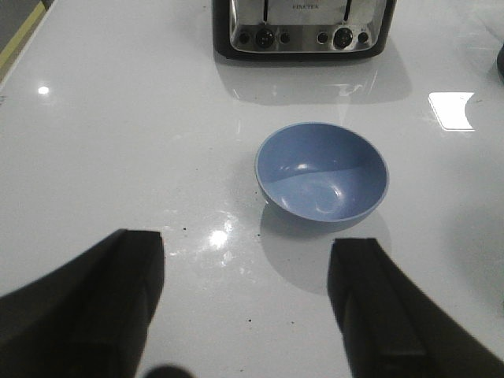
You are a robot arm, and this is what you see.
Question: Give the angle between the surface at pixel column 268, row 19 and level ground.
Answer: 89°

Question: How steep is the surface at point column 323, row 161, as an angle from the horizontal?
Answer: 49°

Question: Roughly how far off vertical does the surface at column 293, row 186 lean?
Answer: 86°

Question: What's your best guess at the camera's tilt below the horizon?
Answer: 52°

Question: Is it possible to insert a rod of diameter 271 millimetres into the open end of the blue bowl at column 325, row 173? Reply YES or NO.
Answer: NO

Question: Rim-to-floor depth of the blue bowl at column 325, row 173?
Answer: 52 millimetres

